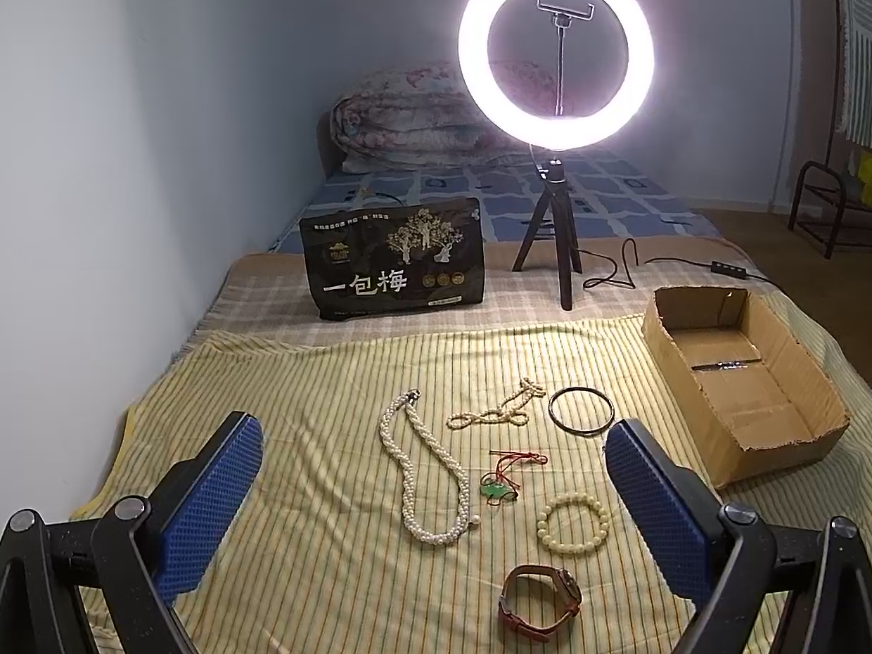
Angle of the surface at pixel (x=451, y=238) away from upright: 12°
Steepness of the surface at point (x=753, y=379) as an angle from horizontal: 1°
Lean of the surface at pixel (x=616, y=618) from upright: 90°
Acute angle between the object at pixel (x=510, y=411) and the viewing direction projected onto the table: 65°
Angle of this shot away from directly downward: 54°
